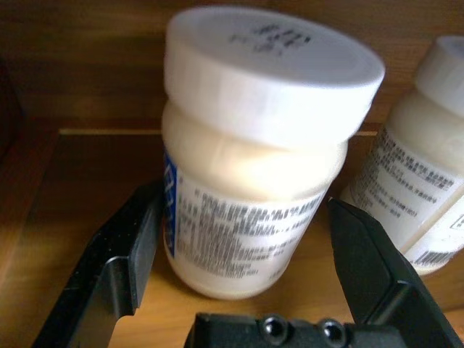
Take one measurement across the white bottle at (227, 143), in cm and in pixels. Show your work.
Real size ≈ 5.1 cm
Edge pixels: (163, 114), (326, 188)
Apparent size = sqrt((326 - 163)^2 + (188 - 114)^2) = 179 px
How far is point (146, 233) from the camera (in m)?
0.079
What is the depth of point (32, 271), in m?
0.117
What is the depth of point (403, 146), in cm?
11.2
